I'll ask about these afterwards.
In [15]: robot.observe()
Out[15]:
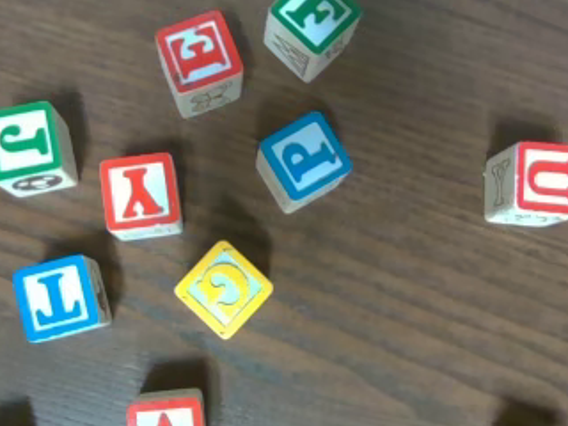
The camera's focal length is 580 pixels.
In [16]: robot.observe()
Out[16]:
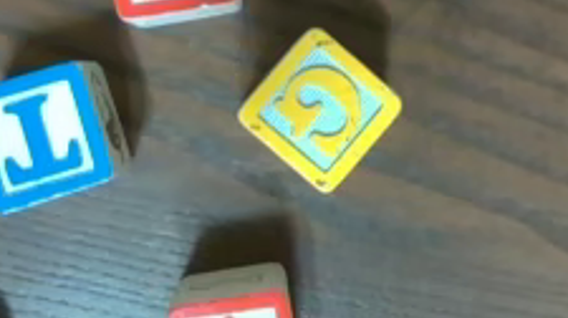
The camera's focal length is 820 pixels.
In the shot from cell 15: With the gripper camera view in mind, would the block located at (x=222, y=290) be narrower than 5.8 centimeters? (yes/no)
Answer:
Yes
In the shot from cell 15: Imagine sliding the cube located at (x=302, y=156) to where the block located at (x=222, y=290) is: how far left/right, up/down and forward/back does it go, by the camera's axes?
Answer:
3.3 centimeters left; 5.5 centimeters down; 0.5 centimeters back
